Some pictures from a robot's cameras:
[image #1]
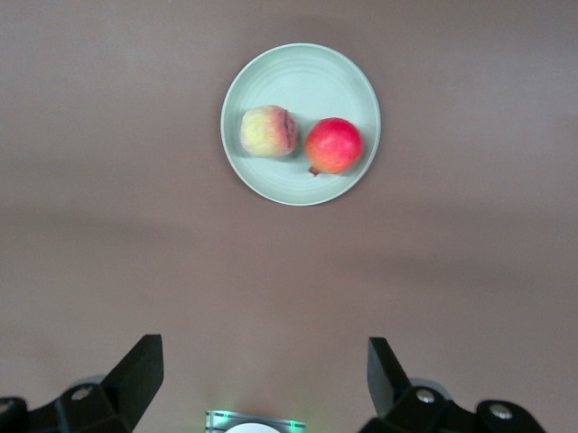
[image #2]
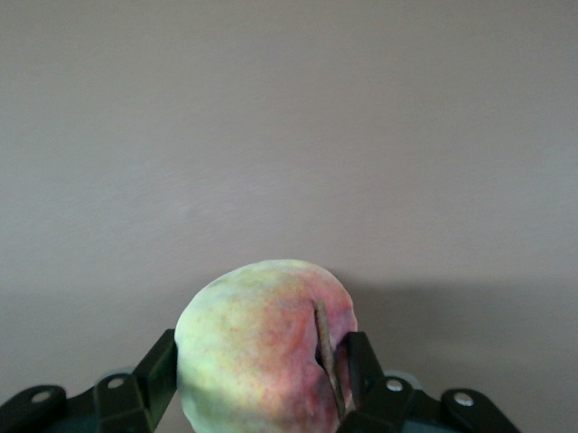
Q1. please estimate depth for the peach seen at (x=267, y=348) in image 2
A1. 11.5 cm from the camera.

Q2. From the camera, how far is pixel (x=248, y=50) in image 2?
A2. Looks like 20.7 cm.

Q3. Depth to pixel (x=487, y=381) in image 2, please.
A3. Close to 18.2 cm.

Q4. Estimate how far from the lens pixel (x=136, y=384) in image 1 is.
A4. About 12.4 cm from the camera.

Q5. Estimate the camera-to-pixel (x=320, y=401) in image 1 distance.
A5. About 67.1 cm from the camera.

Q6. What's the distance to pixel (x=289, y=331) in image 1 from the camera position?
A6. The camera is 62.8 cm from pixel (x=289, y=331) in image 1.

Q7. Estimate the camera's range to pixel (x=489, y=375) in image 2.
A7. Pixel (x=489, y=375) in image 2 sits about 18.2 cm away.

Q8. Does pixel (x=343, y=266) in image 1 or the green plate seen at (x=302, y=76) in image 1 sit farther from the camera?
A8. Pixel (x=343, y=266) in image 1, by depth.

